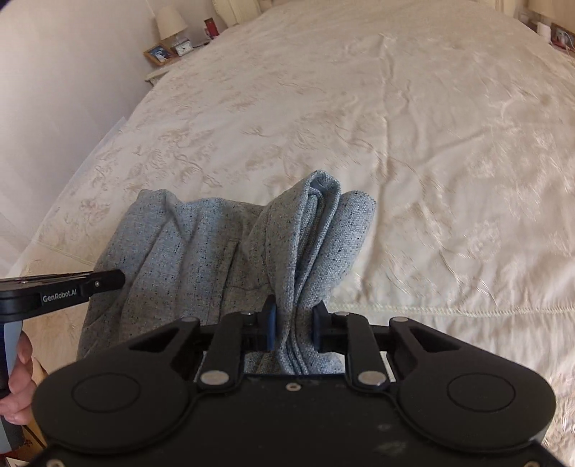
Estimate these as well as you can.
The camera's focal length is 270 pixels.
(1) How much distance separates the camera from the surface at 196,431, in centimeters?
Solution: approximately 4.0 centimeters
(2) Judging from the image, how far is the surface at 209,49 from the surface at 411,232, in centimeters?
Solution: approximately 132.6 centimeters
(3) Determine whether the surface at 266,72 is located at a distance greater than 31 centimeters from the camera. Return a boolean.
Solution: true
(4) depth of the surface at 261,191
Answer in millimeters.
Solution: approximately 377 millimeters
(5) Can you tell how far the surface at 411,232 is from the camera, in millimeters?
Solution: approximately 287 millimeters
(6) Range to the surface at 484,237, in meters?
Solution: approximately 0.261 meters
